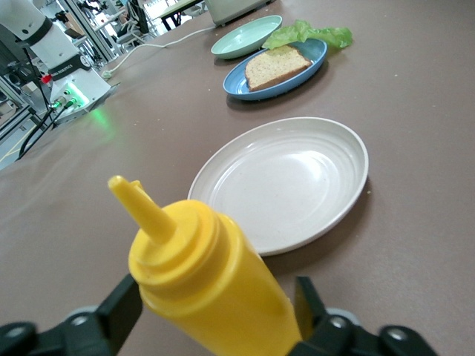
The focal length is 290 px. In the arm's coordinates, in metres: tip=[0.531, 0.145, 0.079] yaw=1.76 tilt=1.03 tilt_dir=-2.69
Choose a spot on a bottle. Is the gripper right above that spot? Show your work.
Bottle: pixel (211, 277)
Where the gripper would land: (268, 335)
Gap right in the image ≈ 0.025 m (as if seen from straight overhead; perspective puts the point's pixel left of the landing spot)
Gap up in the image ≈ -0.032 m (as if seen from straight overhead; perspective puts the point's pixel above the landing spot)
Image right, in the arm's axes = (cos(yaw), sin(yaw)) = (cos(1.76), sin(1.76)) = (-0.188, 0.982)
Image up, in the arm's axes = (-sin(yaw), cos(yaw)) = (-0.982, -0.188)
Move = gap right · image right + gap up · image up = 0.025 · (-0.188, 0.982) + (-0.032) · (-0.982, -0.188) = (0.027, 0.031) m
Goal = tip + move = (0.531, 0.145) + (0.027, 0.031) = (0.558, 0.176) m
Distance to move = √(0.027² + 0.031²) = 0.041 m
Lined up (within 0.02 m)? 0.041 ≥ 0.02, so no
